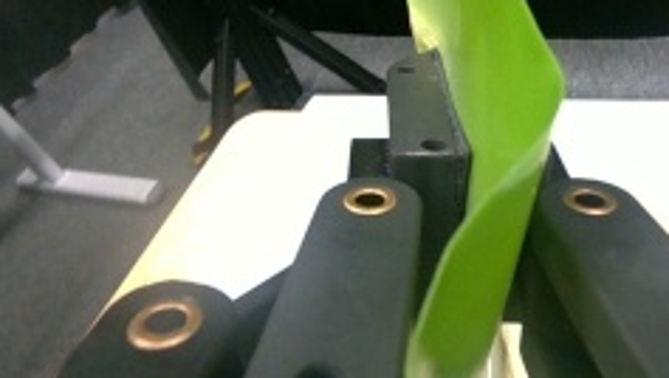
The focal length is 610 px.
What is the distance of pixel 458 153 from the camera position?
92mm

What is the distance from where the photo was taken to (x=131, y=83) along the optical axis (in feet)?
6.878

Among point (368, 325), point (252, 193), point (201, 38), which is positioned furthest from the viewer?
point (201, 38)

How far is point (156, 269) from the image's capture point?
43.3 cm

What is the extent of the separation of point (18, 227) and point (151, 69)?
65.5cm

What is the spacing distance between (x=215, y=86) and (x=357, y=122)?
1086 mm

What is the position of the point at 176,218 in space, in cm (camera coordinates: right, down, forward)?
(-11.2, 2.0, 46.3)

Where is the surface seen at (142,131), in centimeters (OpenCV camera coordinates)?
(-55.5, -17.4, 186.2)

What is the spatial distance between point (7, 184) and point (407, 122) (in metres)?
2.104

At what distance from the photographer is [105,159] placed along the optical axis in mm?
1828

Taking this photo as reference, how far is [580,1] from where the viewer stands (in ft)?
2.950

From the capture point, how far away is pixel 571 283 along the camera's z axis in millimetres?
69

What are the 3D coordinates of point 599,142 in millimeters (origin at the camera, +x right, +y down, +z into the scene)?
(158, -27, 349)

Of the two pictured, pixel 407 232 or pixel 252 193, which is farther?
pixel 252 193

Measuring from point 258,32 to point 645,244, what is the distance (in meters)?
1.428

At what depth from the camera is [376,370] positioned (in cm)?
5.5

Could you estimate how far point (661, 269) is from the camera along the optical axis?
6.4 centimetres

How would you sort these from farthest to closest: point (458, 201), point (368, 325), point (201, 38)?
point (201, 38) → point (458, 201) → point (368, 325)

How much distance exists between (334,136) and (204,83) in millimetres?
1207

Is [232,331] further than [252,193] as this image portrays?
No

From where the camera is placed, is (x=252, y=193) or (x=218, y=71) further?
(x=218, y=71)

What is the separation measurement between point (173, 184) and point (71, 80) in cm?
92.3

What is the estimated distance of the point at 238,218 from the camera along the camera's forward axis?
416 millimetres
